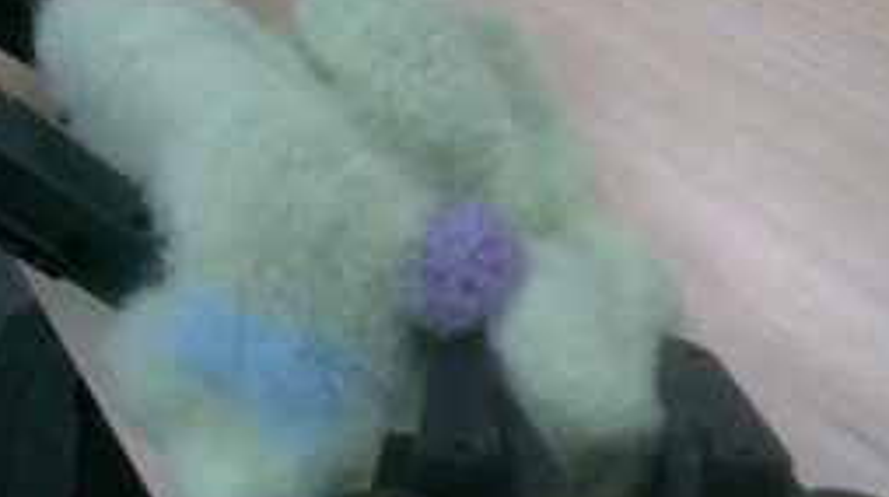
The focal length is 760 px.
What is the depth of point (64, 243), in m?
0.112
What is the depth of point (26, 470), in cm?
28.2
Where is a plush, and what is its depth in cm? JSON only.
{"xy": [351, 155], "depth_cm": 9.3}
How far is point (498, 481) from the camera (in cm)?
7.3
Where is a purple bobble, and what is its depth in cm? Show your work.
Location: (467, 260)
Endpoints: (421, 321), (504, 217)
Size in pixels = sqrt((504 - 421)^2 + (321 - 217)^2) = 133 px
Real size: about 1.6 cm
Distance = focal length * real size / size in pixels = 760 * 1.6 / 133 = 9.1 cm
